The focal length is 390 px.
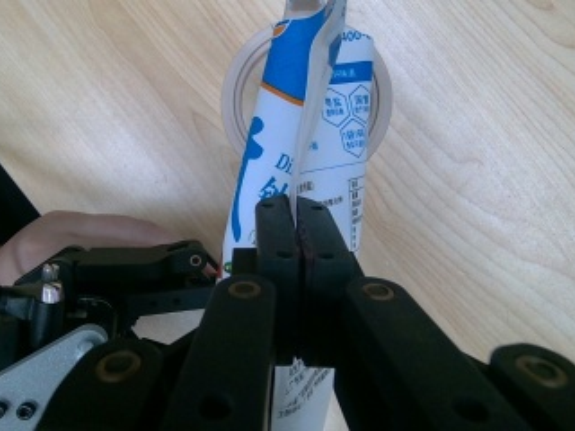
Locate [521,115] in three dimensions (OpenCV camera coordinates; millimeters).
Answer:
(154, -66, 270)

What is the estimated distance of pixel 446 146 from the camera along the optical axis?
0.272m

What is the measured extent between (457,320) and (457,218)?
0.071m

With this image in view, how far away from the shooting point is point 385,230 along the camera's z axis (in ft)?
0.905

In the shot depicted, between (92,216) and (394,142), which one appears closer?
(92,216)

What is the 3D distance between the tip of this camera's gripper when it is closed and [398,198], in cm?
18.0

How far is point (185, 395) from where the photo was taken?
4.9cm

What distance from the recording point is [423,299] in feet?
0.911

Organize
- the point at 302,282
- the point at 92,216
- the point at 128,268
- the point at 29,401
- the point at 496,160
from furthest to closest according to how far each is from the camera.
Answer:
the point at 496,160 → the point at 92,216 → the point at 128,268 → the point at 29,401 → the point at 302,282

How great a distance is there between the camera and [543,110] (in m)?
0.269

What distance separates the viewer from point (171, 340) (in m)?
0.285

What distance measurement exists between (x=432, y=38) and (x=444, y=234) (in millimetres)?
132

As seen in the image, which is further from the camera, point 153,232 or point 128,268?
point 153,232

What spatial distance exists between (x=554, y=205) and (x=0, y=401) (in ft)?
1.029

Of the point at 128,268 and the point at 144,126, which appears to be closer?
the point at 128,268

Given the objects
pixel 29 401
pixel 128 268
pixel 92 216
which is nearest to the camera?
pixel 29 401

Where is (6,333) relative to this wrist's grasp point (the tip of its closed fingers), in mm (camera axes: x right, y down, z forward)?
(-90, 31, 5)

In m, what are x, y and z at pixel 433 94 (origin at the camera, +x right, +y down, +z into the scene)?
(0.098, -0.082, 0.270)

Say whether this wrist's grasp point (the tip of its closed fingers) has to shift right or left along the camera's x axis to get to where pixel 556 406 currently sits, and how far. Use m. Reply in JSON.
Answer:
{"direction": "right", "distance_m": 0.035}

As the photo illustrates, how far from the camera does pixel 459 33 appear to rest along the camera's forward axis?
268 mm

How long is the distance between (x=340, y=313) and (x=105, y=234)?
0.158 metres

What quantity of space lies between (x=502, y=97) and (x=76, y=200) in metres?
0.307

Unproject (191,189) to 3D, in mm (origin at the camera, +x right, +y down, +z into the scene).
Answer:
(-70, -19, 278)

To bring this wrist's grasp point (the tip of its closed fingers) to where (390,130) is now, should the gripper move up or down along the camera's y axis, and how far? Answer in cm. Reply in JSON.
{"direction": "up", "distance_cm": 6.5}

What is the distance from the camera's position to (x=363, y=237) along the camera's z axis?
0.907 ft

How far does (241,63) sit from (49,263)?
120mm

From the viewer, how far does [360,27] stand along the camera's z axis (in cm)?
26.8
